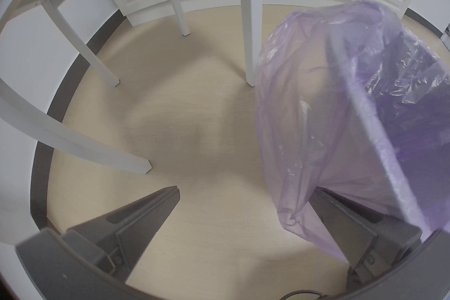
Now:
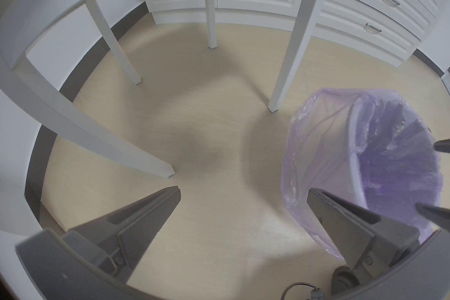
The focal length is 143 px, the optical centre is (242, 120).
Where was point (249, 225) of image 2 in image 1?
[237, 221]
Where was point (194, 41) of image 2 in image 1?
[168, 33]
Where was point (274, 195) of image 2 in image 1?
[263, 182]
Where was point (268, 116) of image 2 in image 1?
[248, 91]
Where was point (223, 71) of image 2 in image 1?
[197, 54]
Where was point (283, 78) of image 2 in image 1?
[250, 39]
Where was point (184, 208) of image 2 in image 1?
hidden
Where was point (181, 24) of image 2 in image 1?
[156, 20]
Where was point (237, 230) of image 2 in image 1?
[223, 227]
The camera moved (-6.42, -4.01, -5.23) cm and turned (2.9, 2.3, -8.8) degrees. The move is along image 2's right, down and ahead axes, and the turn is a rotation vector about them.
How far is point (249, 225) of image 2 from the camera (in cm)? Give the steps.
Match in image 1: (237, 221)
Lens distortion: too large to triangulate
Depth: about 27.5 cm
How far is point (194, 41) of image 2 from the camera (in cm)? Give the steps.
Match in image 1: (168, 33)
Lens distortion: too large to triangulate
Depth: about 57.5 cm
